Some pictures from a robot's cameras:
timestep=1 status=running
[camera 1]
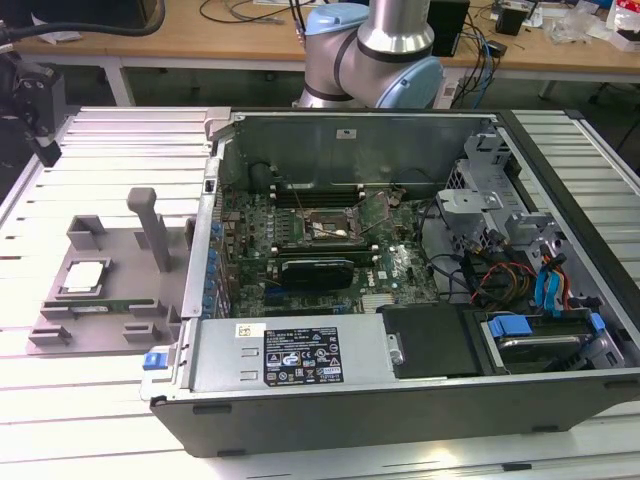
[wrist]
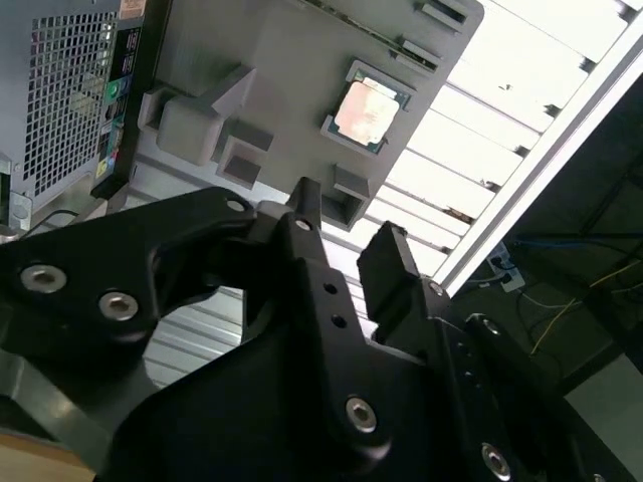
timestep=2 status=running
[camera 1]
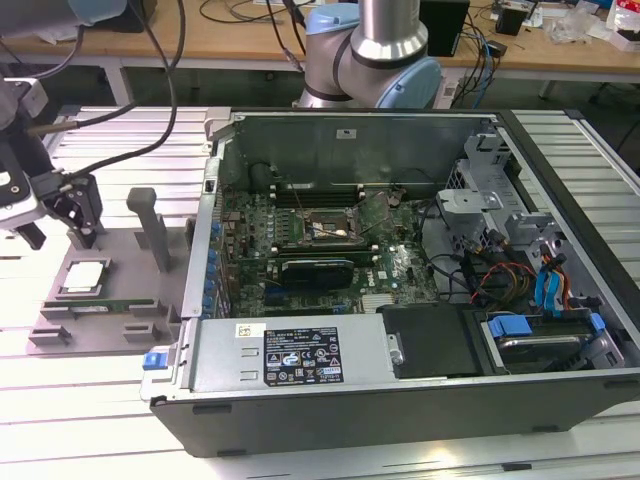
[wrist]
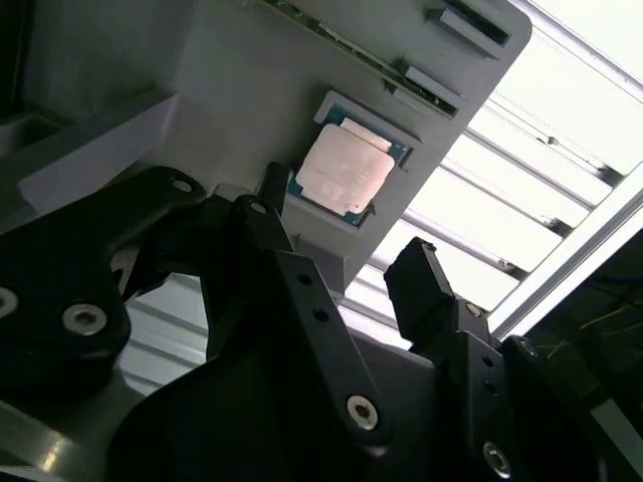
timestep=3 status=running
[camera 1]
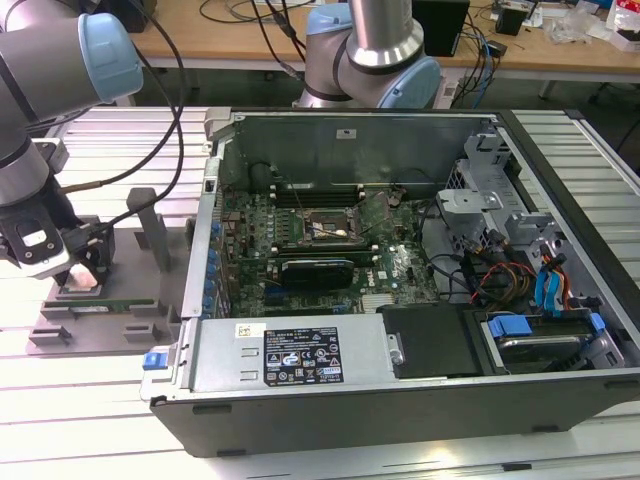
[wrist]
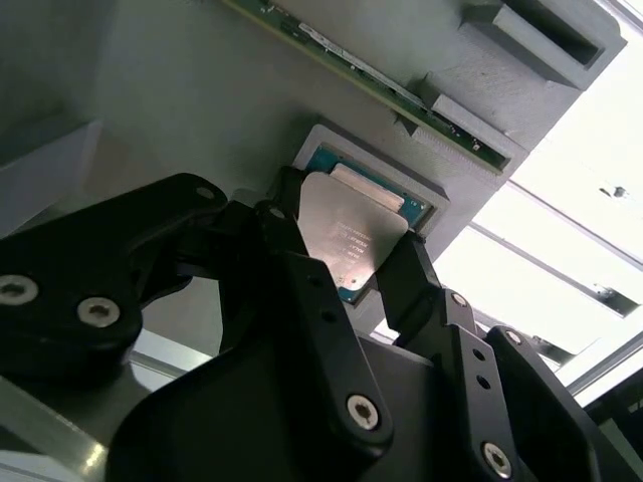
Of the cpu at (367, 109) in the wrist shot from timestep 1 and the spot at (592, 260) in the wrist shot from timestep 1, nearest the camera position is the cpu at (367, 109) in the wrist shot from timestep 1.
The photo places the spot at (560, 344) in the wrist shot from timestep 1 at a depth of 156 cm.
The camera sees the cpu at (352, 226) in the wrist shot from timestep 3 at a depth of 14 cm.
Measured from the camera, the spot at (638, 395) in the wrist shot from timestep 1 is 148 cm away.
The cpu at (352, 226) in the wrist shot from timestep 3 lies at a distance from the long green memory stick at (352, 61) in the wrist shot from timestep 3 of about 5 cm.
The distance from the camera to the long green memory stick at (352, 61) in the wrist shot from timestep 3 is 12 cm.
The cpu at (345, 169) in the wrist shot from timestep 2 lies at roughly 21 cm from the camera.
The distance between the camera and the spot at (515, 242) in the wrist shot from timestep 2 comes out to 26 cm.
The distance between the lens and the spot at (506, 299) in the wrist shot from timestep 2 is 28 cm.
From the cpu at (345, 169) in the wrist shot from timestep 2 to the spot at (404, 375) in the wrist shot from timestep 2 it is 14 cm.
